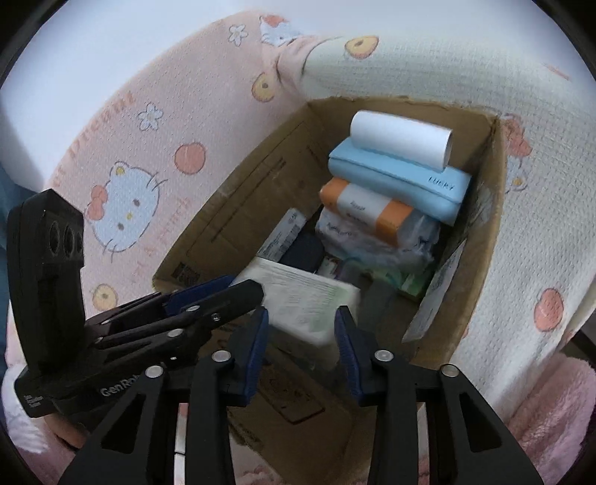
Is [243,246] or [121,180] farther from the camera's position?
[121,180]

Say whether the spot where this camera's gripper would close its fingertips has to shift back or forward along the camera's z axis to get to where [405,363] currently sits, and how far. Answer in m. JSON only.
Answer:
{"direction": "back", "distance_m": 0.062}

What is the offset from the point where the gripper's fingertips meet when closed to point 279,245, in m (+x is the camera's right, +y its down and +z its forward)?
(-0.025, -0.042, 0.155)

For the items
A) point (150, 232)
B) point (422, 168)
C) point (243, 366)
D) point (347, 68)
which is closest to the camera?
point (243, 366)

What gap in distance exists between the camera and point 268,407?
0.121 m

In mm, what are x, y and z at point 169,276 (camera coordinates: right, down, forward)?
(-136, 28, 213)

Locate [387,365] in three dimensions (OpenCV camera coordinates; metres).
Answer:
(0.031, 0.040, 0.068)

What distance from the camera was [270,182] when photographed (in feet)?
0.821

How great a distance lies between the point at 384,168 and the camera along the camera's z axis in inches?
7.74

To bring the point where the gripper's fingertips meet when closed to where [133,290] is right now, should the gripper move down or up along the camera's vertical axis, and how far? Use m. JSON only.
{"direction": "down", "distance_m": 0.049}

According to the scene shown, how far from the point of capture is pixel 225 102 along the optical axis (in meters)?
0.359

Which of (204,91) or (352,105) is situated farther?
(204,91)

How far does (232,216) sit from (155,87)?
13.14 inches

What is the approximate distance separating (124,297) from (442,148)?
58.0cm

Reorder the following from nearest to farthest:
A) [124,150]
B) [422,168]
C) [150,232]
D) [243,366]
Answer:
[243,366] → [422,168] → [124,150] → [150,232]

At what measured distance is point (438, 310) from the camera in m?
0.121

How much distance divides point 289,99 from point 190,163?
22.1 cm

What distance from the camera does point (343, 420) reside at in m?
0.153

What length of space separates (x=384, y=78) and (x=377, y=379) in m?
0.305

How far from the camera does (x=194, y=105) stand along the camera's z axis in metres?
0.334

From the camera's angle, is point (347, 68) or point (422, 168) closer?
point (422, 168)

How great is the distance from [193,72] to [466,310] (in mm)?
510

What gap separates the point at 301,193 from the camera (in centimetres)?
28.0

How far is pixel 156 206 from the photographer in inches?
14.56

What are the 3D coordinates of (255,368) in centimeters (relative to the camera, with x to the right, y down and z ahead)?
(-1.6, 4.4, 7.7)

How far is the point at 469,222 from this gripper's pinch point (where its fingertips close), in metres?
0.143

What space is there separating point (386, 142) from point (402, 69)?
117 millimetres
